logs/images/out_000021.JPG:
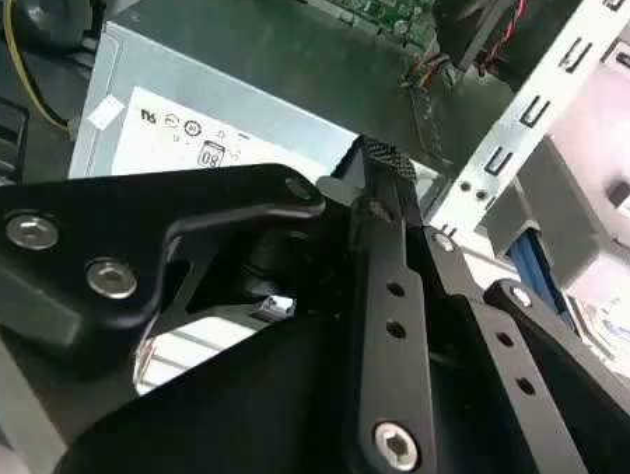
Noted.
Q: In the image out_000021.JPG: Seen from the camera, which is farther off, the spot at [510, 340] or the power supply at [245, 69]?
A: Farther: the power supply at [245, 69]
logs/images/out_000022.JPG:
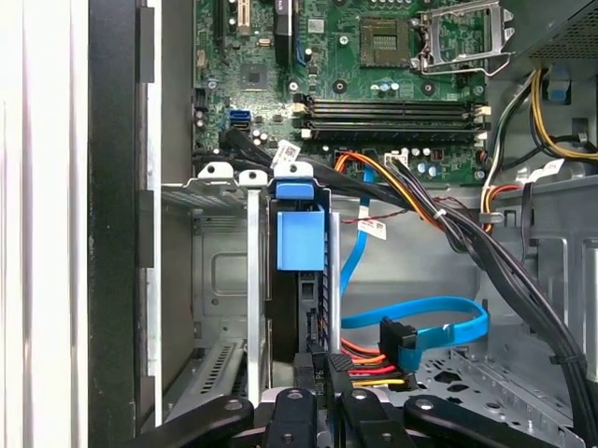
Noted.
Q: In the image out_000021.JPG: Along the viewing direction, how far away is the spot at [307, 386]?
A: Around 7.7 centimeters.
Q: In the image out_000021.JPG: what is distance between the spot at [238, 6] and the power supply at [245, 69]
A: The distance is about 7.1 centimeters.
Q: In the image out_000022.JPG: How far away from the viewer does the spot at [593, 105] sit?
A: About 32.7 centimeters from the camera.
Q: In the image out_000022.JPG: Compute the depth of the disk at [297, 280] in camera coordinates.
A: 16.9 centimeters or so.
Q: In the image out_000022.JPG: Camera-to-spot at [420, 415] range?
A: About 10.3 centimeters.
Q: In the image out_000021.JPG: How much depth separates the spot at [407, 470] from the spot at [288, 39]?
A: 19.6 centimeters behind.
